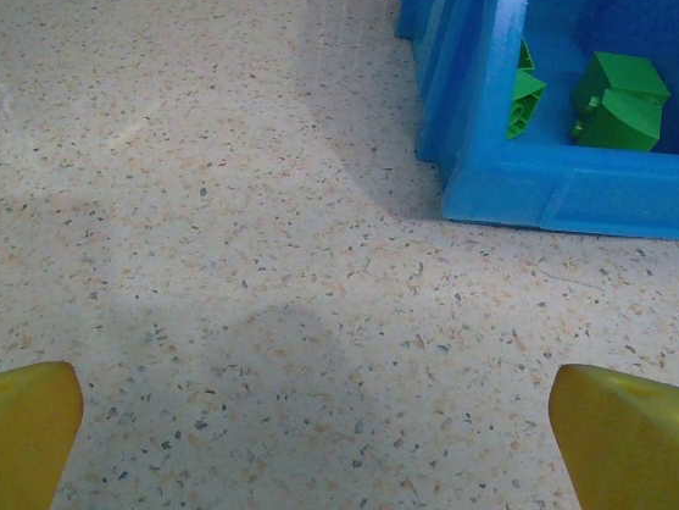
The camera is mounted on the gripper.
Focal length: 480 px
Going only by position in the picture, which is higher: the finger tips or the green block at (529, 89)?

the green block at (529, 89)

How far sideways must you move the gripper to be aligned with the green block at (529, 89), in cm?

right: 11.4

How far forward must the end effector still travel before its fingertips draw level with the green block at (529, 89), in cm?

18.8

